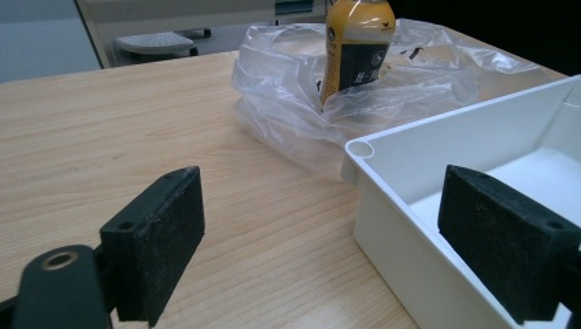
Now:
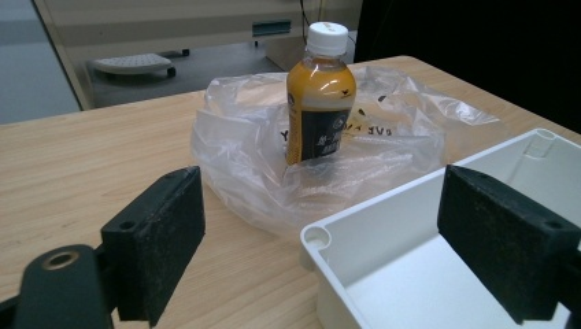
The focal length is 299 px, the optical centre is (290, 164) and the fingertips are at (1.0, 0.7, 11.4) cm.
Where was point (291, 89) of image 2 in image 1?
[331, 24]
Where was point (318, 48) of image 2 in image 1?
out of view
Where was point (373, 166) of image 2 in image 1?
[413, 92]
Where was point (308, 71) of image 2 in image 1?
[350, 5]
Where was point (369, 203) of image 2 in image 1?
[411, 125]
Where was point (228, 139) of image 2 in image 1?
[268, 75]
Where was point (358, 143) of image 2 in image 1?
[397, 72]
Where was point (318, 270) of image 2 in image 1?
[363, 175]
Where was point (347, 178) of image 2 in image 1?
[388, 102]
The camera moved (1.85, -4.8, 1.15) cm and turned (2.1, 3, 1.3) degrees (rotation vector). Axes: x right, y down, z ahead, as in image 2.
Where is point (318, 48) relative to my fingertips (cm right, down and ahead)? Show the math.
In image 1: out of view, so can't triangulate
Depth: about 21.8 cm
Right of the camera = (x - centre x) * depth / focal length = (318 - 290) * 21.8 / 299 = 2.0 cm
Down from the camera = (y - centre y) * depth / focal length = (48 - 164) * 21.8 / 299 = -8.5 cm
From the fingertips = (right, down, depth) - fingertips = (2.0, -8.5, 21.8) - (1.0, 0.7, 11.4) = (1.0, -9.2, 10.4) cm
Between the fingers? no
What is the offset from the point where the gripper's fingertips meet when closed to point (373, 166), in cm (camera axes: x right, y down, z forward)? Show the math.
In image 1: (413, 92)
Lens distortion: small
Corrected for the turn = (413, 92) rotated by (-2.1, -3, -1.3) degrees = (393, 102)
Shift in y = 102 - 166 = -64 px
Pixels from centre = 102 - 164 = -62 px
Depth = (focal length * move down - pixels from centre * move ahead) / shift = (299 * (-4.8) - (-62) * 1.15) / (-64) = (-1435.2 - (-71.3)) / (-64) = -1363.9 / (-64) = 21.3 cm
Right of the camera = (x - centre x) * depth / focal length = (373 - 290) * 21.3 / 299 = 5.9 cm
Down from the camera = (y - centre y) * depth / focal length = (166 - 164) * 21.3 / 299 = 0.1 cm
From the fingertips = (right, down, depth) - fingertips = (5.9, 0.1, 21.3) - (1.0, 0.7, 11.4) = (4.9, -0.6, 9.9) cm
Between the fingers? no
